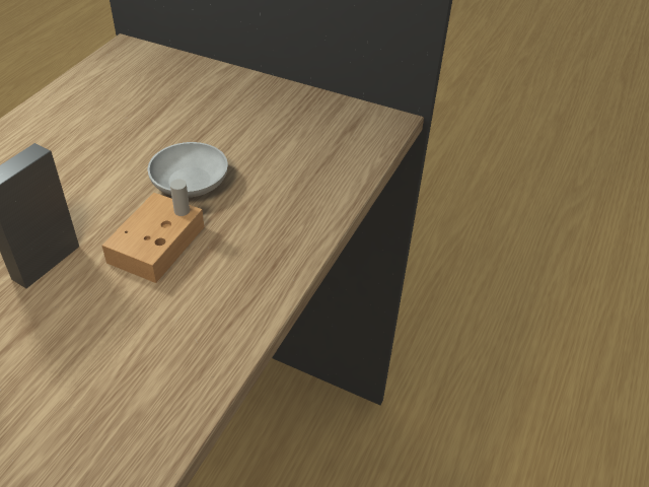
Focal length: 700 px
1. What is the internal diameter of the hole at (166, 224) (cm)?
Approximately 1.6cm.
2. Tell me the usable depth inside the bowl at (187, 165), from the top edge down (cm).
Approximately 2.9cm.
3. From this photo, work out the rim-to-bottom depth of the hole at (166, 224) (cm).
Approximately 0.7cm.
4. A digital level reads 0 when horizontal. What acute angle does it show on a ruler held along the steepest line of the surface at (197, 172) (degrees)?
Approximately 1 degree.
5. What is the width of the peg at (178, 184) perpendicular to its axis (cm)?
Approximately 2.3cm.
